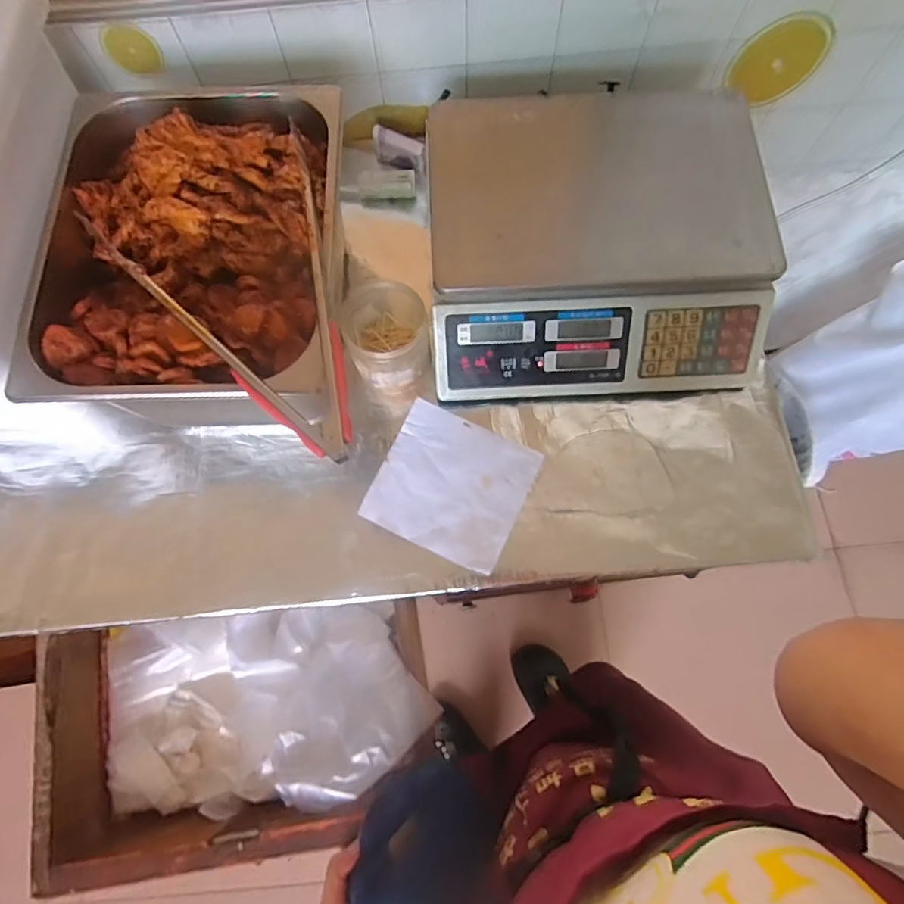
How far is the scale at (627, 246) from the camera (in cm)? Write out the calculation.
Endpoints: (429, 251), (785, 253)
Actual span ≈ 37.7 cm
Span in the image = √((785 − 429)² + (253 − 251)²) = 356 px
Focal length ≈ 540 px
Depth = focal length × actual span / span in the image = 540 × 37.7 / 356 = 57.2 cm
